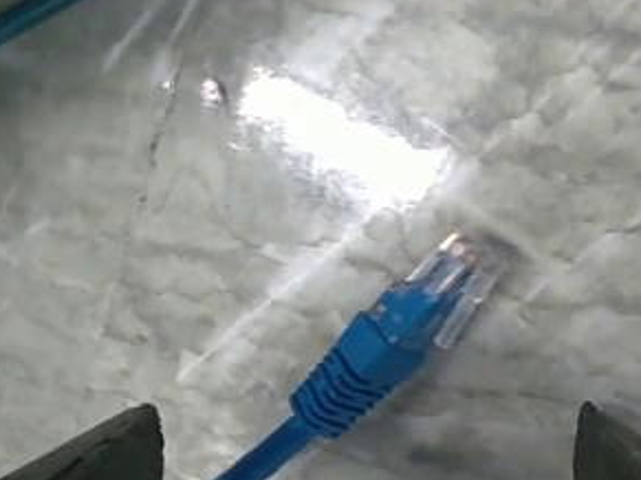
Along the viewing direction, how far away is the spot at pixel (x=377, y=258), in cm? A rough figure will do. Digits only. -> 16
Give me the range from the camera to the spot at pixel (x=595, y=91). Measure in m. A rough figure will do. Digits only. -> 0.13
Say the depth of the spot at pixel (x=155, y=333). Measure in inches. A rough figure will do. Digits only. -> 7
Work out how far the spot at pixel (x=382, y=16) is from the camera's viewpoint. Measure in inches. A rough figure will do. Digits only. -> 6
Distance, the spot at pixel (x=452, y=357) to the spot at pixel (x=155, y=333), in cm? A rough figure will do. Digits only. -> 6
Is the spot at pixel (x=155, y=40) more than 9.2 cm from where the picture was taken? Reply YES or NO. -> YES.
